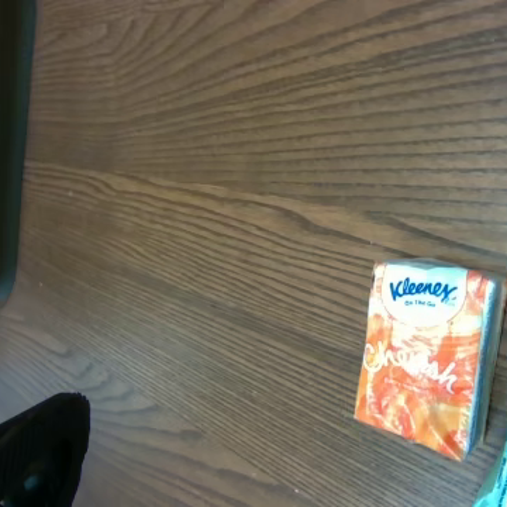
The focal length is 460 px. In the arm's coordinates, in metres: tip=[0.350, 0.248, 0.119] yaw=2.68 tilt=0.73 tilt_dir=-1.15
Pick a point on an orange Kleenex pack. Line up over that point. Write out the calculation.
Orange Kleenex pack: at (437, 302)
Going straight down, the gripper lands at: (456, 343)
Error right in the image ≈ -0.008 m
Error up in the image ≈ 0.016 m
Image right, in the arm's axes = (cos(yaw), sin(yaw)) = (cos(2.68), sin(2.68)) = (-0.895, 0.445)
Image up, in the arm's axes = (-sin(yaw), cos(yaw)) = (-0.445, -0.895)
Move = error right × image right + error up × image up = -0.008 × (-0.895, 0.445) + 0.016 × (-0.445, -0.895) = (0.000, -0.018) m
Goal = tip + move = (0.350, 0.248) + (0.000, -0.018) = (0.350, 0.230) m
Distance to move = √(0.000² + (-0.018)²) = 0.018 m
Lined up already (within 0.02 m)? 0.018 < 0.02, so yes
